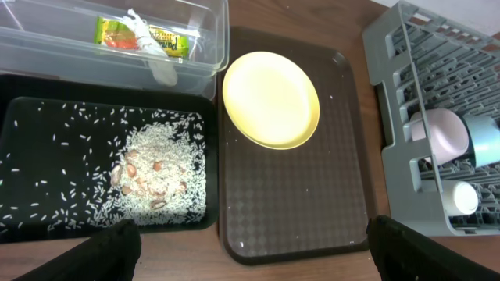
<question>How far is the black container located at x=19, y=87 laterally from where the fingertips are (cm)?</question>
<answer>28.3 centimeters left</answer>
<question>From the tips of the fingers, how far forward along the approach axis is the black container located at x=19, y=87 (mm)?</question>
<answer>233 millimeters</answer>
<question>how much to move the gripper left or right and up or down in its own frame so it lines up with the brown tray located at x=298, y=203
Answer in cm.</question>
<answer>7.7 centimeters right, 20.7 centimeters down</answer>
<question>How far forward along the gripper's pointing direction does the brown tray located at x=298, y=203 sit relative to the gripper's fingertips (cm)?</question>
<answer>26.3 centimeters</answer>
